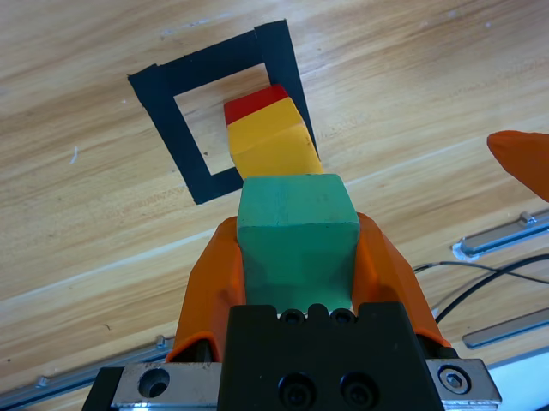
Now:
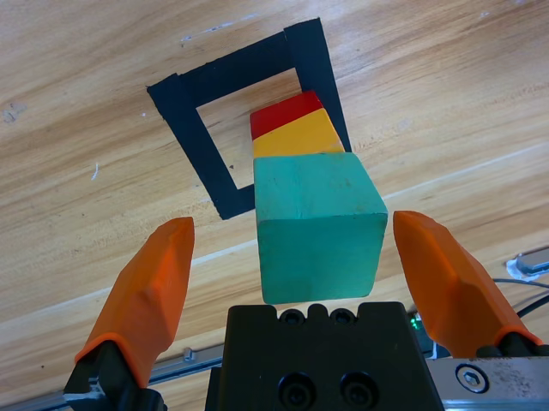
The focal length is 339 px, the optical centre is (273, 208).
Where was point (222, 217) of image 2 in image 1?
[196, 202]
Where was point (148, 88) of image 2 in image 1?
[129, 77]
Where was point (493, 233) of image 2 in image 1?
[440, 218]
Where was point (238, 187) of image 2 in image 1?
[212, 173]
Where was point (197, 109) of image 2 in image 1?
[175, 98]
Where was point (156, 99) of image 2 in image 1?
[136, 88]
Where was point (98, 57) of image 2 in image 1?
[81, 46]
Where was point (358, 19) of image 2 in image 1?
[319, 22]
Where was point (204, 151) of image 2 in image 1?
[180, 138]
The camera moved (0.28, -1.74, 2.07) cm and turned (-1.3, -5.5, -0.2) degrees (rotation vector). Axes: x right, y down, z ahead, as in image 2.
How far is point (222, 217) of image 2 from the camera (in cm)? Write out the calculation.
In image 1: (196, 202)
Lens distortion: small
With the camera's turn undone = (196, 202) rotated by (1.3, 5.5, 0.2) degrees = (230, 194)
Parallax in y = 194 - 217 = -23 px
Pixels from centre = 194 - 208 = -14 px
Depth = (focal length · move down - pixels from centre · move ahead) / parallax = (339 · (-1.74) - (-14) · 2.07) / (-23) = (-589.86 - (-28.98)) / (-23) = -560.88 / (-23) = 24.4 cm
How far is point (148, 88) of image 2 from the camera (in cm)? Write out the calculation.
In image 1: (129, 77)
Lens distortion: small
With the camera's turn undone = (129, 77) rotated by (1.3, 5.5, 0.2) degrees = (165, 72)
Parallax in x = 165 - 148 = 17 px
Pixels from centre = 165 - 273 = -108 px
Depth = (focal length · move right - pixels from centre · move ahead) / parallax = (339 · 0.28 - (-108) · 2.07) / 17 = (94.92 - (-223.56)) / 17 = 318.48 / 17 = 18.7 cm
